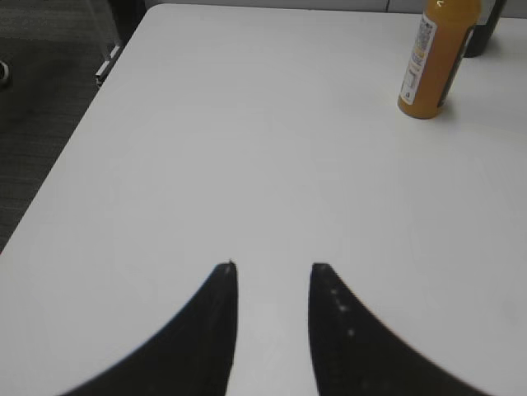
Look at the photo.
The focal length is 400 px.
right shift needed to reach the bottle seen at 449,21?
yep
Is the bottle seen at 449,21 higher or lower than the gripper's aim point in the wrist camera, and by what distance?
Shift 8.5 cm up to line up.
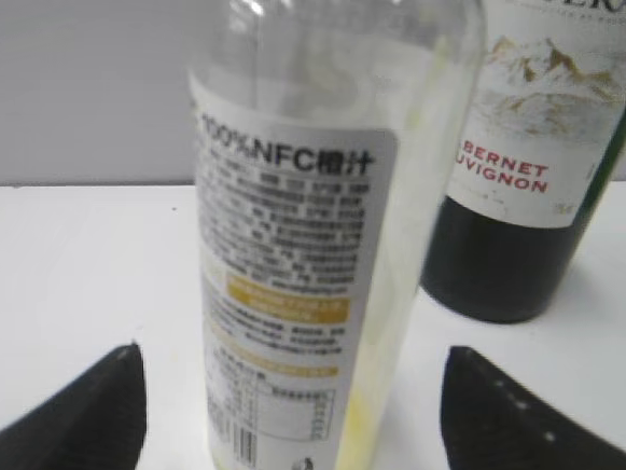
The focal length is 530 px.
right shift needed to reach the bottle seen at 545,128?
yep
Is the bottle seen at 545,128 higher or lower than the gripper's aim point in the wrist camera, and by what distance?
Shift 4.9 cm up to line up.
